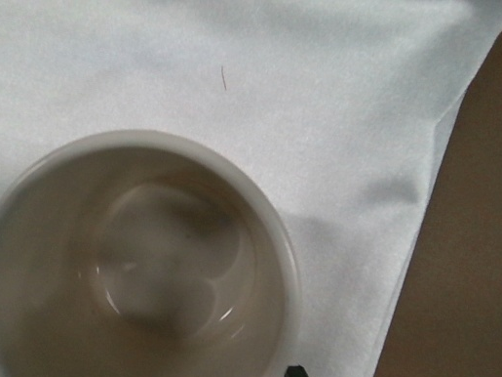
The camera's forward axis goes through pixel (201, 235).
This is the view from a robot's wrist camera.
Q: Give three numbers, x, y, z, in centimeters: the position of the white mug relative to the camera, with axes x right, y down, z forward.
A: -3.2, 3.0, 18.8
